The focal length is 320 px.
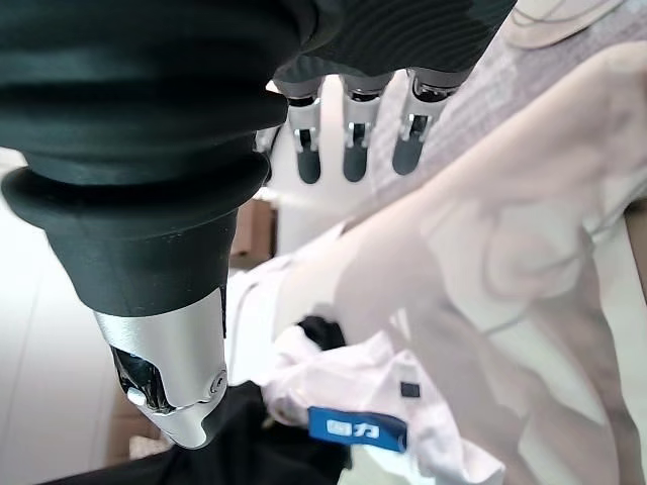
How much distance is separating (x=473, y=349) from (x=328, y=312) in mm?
238

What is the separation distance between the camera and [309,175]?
185mm

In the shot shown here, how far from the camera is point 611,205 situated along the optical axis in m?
0.361

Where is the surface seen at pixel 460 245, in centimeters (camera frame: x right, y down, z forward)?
(17.6, -1.4, 37.7)

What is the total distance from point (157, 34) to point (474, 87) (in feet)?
3.384

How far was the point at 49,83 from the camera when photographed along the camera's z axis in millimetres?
39

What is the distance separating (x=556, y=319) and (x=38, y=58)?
0.432 m

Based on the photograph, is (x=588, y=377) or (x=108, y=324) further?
(x=588, y=377)

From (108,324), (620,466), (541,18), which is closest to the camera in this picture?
(108,324)

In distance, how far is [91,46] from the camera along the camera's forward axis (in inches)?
1.45

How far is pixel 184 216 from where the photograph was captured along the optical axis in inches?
1.99

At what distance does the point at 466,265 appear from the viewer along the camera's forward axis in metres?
0.366

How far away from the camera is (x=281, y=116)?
6.9cm

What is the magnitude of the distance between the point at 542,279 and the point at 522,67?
66.6cm

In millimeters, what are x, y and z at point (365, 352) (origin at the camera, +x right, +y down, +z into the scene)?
(63, 109, 364)

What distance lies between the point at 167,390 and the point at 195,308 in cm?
2.1

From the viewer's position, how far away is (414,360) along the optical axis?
341 millimetres

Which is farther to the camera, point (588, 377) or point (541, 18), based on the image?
point (541, 18)

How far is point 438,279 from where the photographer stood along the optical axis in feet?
1.233

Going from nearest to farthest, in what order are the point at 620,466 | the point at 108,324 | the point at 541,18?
1. the point at 108,324
2. the point at 620,466
3. the point at 541,18

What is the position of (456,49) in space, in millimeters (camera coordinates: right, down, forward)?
(42, -60, 92)

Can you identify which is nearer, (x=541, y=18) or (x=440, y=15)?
(x=440, y=15)

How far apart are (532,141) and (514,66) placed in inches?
21.25
